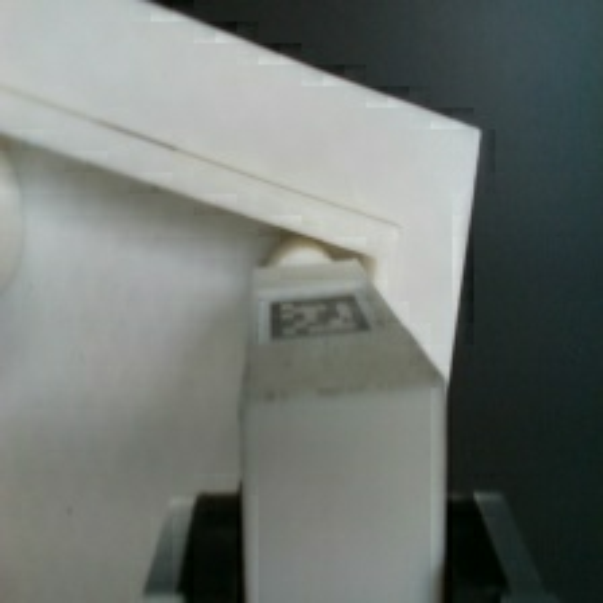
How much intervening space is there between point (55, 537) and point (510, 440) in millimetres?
174

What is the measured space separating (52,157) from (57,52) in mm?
36

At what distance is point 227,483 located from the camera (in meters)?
0.161

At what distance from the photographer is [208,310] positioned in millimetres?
154

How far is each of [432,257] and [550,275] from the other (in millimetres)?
62

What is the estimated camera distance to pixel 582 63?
0.501ft

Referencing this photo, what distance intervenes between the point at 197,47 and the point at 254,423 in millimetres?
79

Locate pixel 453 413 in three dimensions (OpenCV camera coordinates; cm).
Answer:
(5.6, 2.5, 16.3)

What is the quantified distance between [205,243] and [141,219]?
2.3 centimetres

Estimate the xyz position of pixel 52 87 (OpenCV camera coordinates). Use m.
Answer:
(-0.071, -0.033, 0.120)

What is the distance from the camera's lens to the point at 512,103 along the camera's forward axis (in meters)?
0.153

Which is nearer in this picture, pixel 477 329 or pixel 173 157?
pixel 173 157

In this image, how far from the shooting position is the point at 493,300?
0.159 m

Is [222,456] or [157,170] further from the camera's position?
[222,456]

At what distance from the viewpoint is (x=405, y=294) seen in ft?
0.420

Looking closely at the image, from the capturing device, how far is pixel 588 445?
16.6 centimetres

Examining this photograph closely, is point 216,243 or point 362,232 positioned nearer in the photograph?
point 362,232

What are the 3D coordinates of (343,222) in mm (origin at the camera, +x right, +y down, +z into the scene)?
(11, -12, 126)

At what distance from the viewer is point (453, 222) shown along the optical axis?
12.7 cm

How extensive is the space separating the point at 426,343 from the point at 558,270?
66 mm

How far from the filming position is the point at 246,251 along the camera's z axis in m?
0.153
